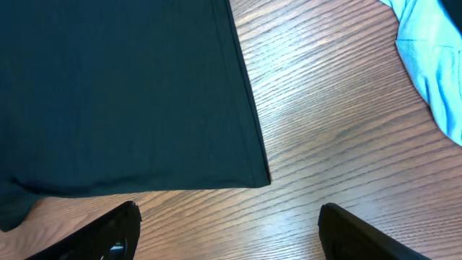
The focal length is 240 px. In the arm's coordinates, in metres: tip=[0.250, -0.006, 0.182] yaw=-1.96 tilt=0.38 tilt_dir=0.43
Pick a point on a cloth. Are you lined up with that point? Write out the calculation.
Cloth: at (429, 40)
Where the gripper would land: (275, 131)
Error right in the picture: about 0.134 m
Error up in the picture: about 0.093 m
Picture right, in the arm's axes = (cos(yaw), sin(yaw)) = (cos(-1.96), sin(-1.96)) = (-0.379, -0.925)
Picture up, in the arm's axes = (-sin(yaw), cos(yaw)) = (0.925, -0.379)
Move = error right * picture right + error up * picture up = 0.134 * (-0.379, -0.925) + 0.093 * (0.925, -0.379) = (0.035, -0.159) m
Goal = tip + move = (0.250, -0.006) + (0.035, -0.159) = (0.285, -0.165) m
Length of the move = sqrt(0.035^2 + (-0.159)^2) = 0.163 m
Lined up (within 0.02 m)? 0.163 >= 0.02, so no
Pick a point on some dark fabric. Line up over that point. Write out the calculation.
Dark fabric: at (128, 119)
Where the gripper would land: (275, 131)
Error right in the picture: about -0.209 m
Error up in the picture: about 0.005 m
Picture right, in the arm's axes = (cos(yaw), sin(yaw)) = (cos(-1.96), sin(-1.96)) = (-0.379, -0.925)
Picture up, in the arm's axes = (-sin(yaw), cos(yaw)) = (0.925, -0.379)
Move = error right * picture right + error up * picture up = -0.209 * (-0.379, -0.925) + 0.005 * (0.925, -0.379) = (0.084, 0.191) m
Goal = tip + move = (0.250, -0.006) + (0.084, 0.191) = (0.334, 0.185) m
Length of the move = sqrt(0.084^2 + 0.191^2) = 0.209 m
Lined up to begin with (within 0.02 m)? 0.209 >= 0.02, so no
